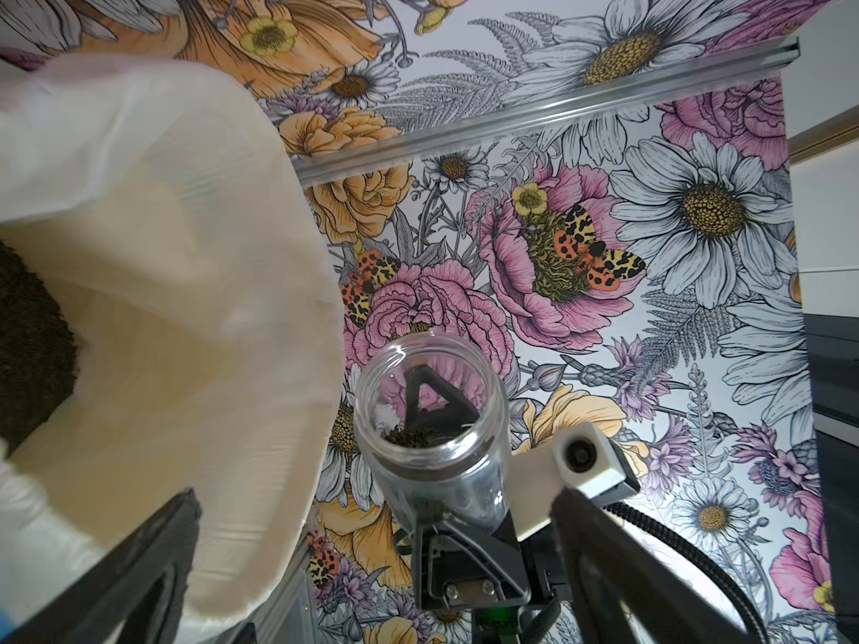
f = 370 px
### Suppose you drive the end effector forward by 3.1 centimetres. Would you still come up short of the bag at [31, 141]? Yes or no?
yes

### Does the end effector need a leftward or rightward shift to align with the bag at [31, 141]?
left

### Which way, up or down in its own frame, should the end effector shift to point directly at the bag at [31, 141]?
up

